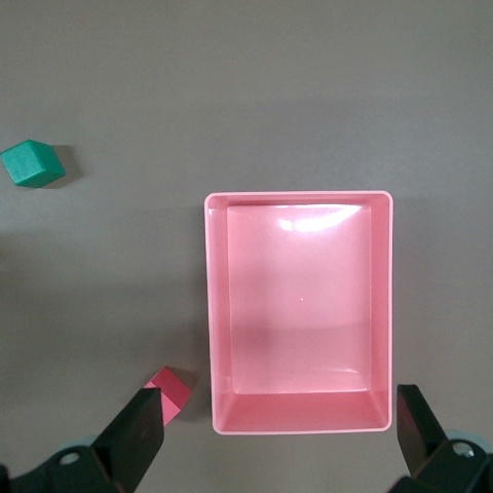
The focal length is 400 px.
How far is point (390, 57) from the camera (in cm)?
58.5
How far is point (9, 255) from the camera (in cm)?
60.1
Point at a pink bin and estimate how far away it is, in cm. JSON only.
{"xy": [298, 261], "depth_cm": 60.6}
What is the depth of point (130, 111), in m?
0.587
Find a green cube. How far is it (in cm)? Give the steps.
Pixel: (31, 161)
Endpoints: (22, 143), (43, 185)
Size in pixels = sqrt((43 - 22)**2 + (185 - 143)**2) = 47 px
Physical size ~ 6.2 cm
Distance = focal length * physical size / size in pixels = 400 * 6.2 / 47 = 52.8 cm
